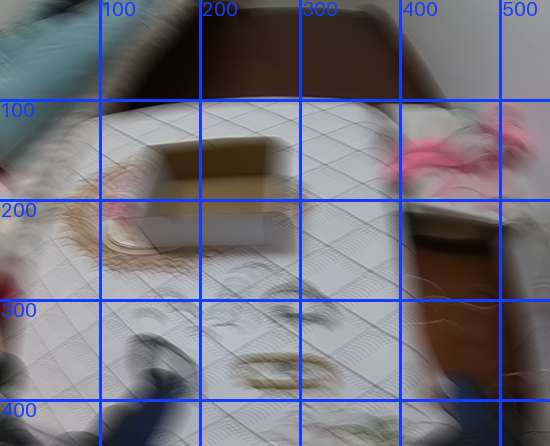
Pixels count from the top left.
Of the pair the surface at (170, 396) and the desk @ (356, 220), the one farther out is the desk @ (356, 220).
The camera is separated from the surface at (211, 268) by 37.9 centimetres.
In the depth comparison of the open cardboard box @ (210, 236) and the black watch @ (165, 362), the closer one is the black watch.
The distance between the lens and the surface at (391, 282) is 35.4 centimetres.
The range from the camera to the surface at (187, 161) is 42.4 centimetres.
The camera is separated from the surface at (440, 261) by 83.7 centimetres.
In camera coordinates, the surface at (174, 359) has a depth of 32.0 centimetres.
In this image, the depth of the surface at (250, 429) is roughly 27.6 centimetres.
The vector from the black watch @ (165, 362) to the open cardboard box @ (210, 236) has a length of 15.4 centimetres.
